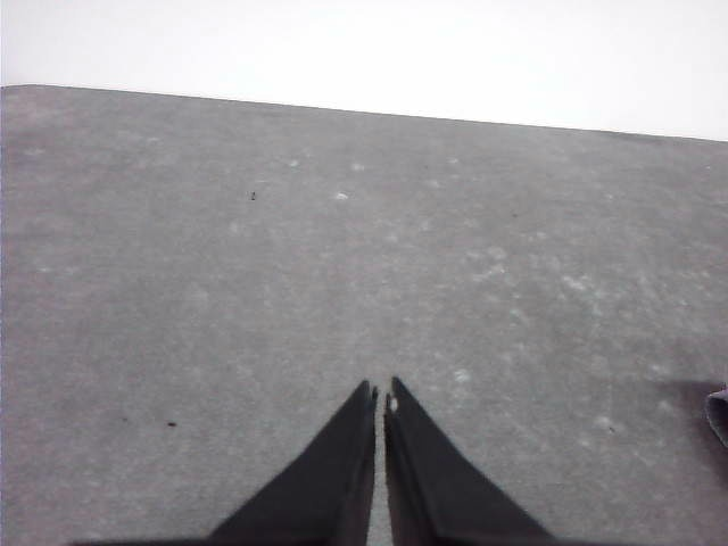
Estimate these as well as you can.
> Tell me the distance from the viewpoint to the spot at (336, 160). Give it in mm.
The spot at (336, 160) lies at roughly 548 mm from the camera.
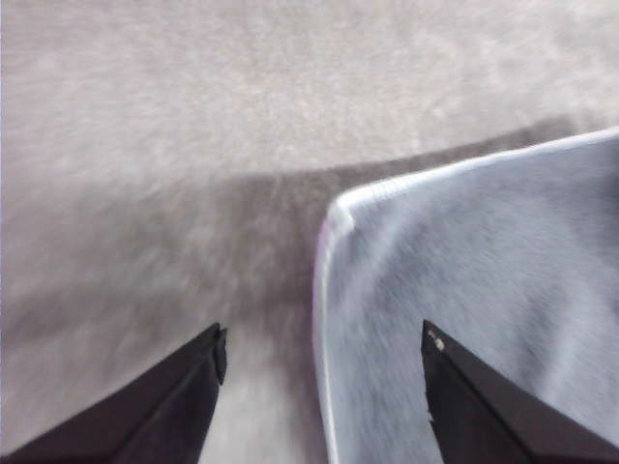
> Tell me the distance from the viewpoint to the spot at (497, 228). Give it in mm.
The spot at (497, 228) lies at roughly 216 mm from the camera.
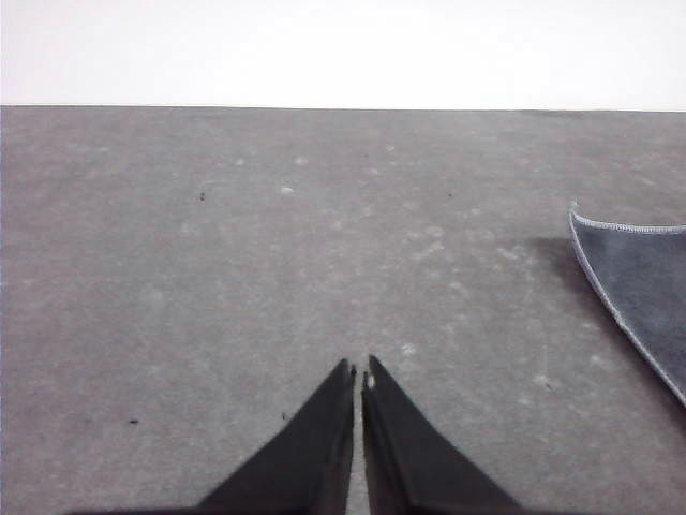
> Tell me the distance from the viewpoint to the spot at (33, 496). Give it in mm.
The spot at (33, 496) lies at roughly 208 mm from the camera.
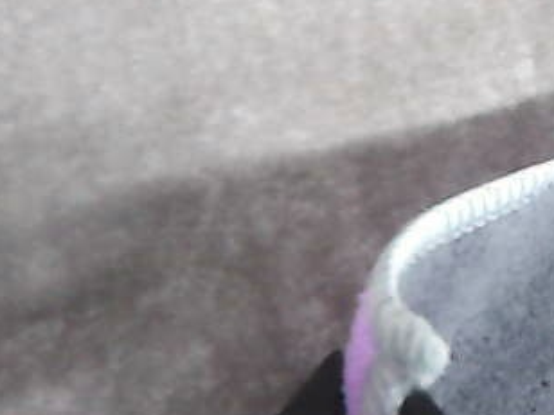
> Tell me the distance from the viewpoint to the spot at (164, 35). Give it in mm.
The spot at (164, 35) lies at roughly 135 mm from the camera.
